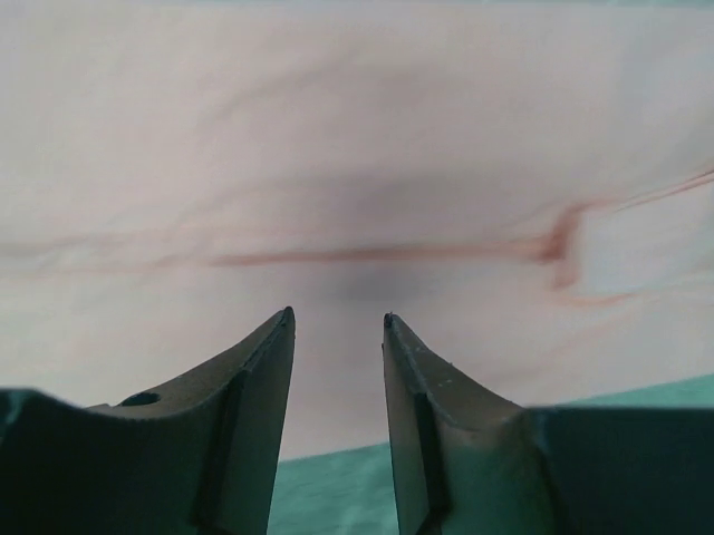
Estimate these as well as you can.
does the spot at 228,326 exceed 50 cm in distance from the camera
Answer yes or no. no
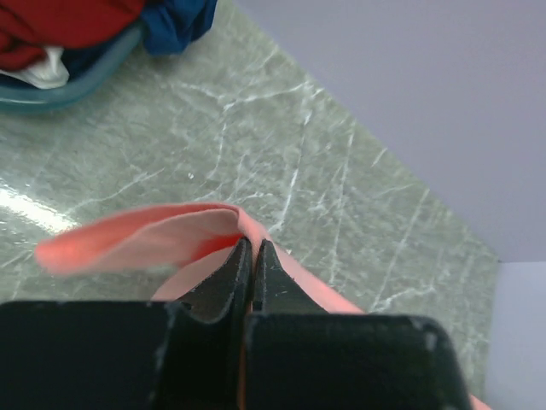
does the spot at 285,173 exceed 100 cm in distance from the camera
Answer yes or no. no
